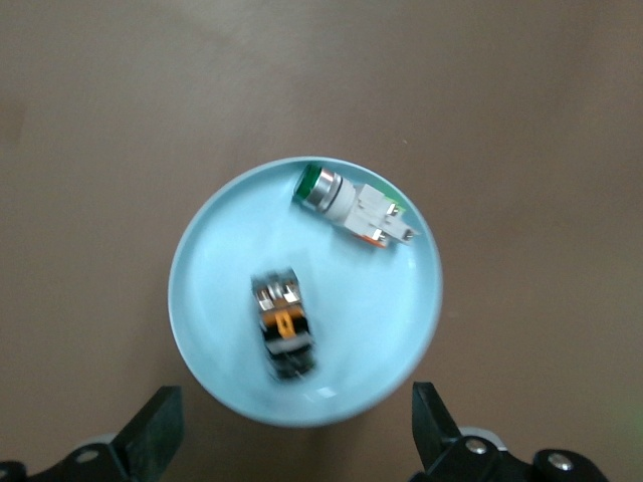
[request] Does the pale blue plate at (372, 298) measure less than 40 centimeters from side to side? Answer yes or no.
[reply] Yes.
